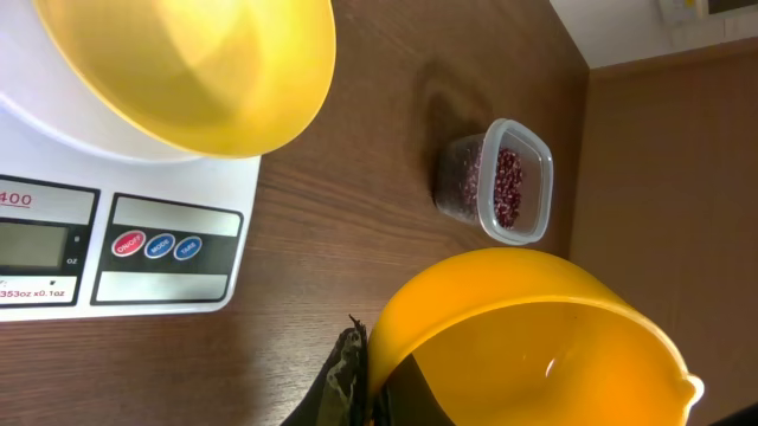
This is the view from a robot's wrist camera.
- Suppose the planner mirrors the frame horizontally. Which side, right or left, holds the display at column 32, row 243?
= right
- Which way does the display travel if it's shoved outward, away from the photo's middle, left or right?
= left
